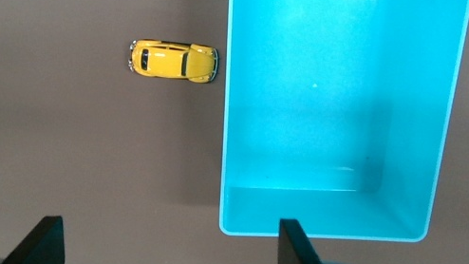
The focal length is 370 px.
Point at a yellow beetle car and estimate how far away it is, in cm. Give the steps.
Pixel: (172, 61)
Edges: (130, 55), (218, 66)
Span in pixels = sqrt((218 - 130)^2 + (66 - 55)^2) = 89 px
Physical span: about 11.3 cm
Depth = focal length * physical span / span in pixels = 370 * 11.3 / 89 = 47.0 cm
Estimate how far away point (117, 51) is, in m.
0.488
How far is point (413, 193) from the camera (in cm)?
43.7
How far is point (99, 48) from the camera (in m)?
0.487
